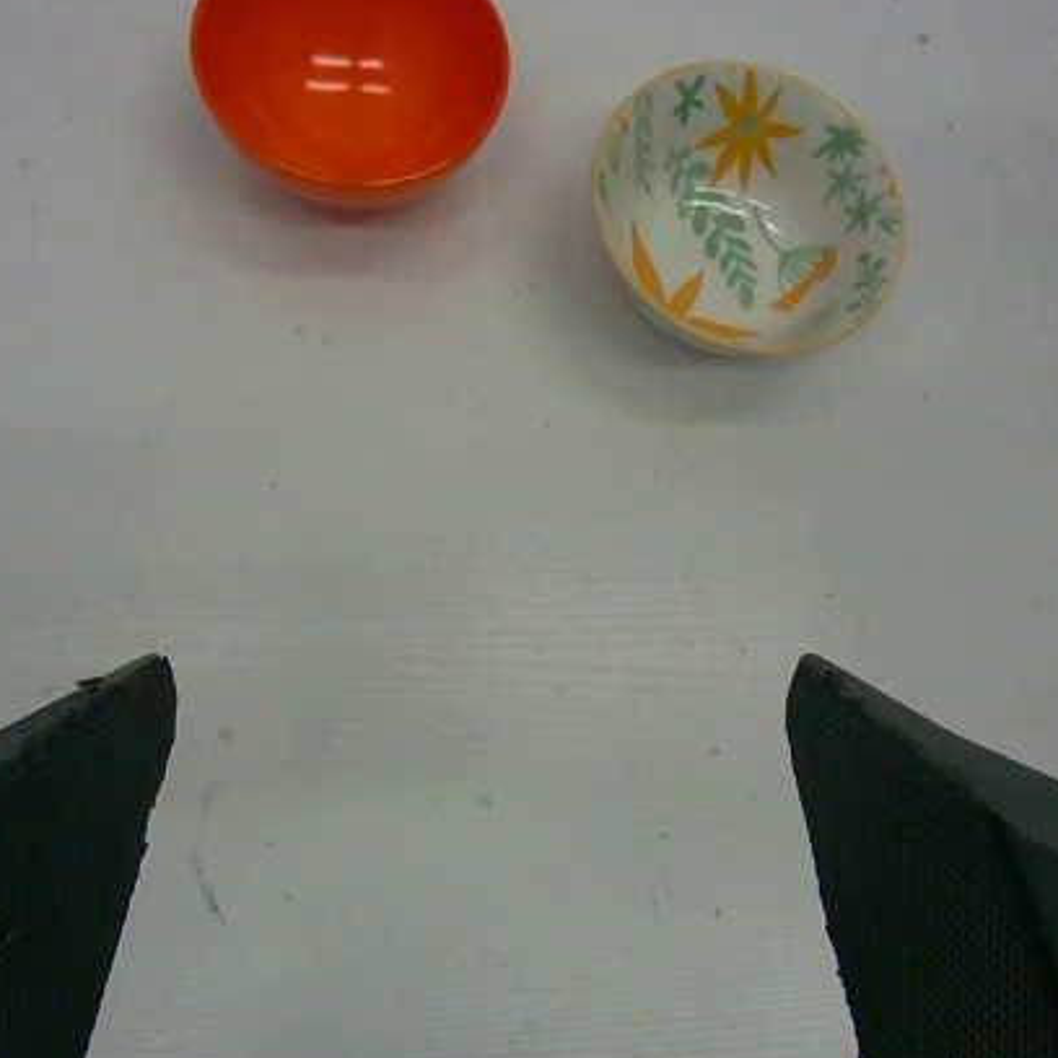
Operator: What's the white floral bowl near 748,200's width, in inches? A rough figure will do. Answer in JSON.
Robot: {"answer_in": 4}
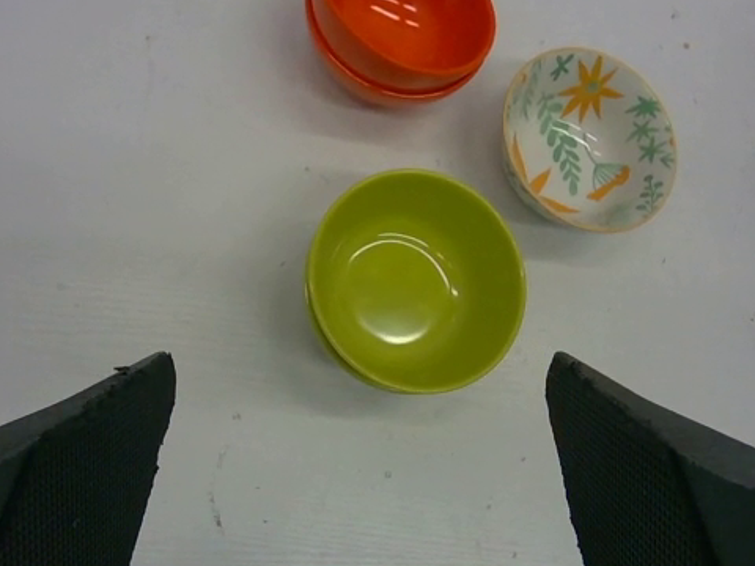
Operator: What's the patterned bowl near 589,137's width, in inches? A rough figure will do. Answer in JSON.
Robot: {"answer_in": 4}
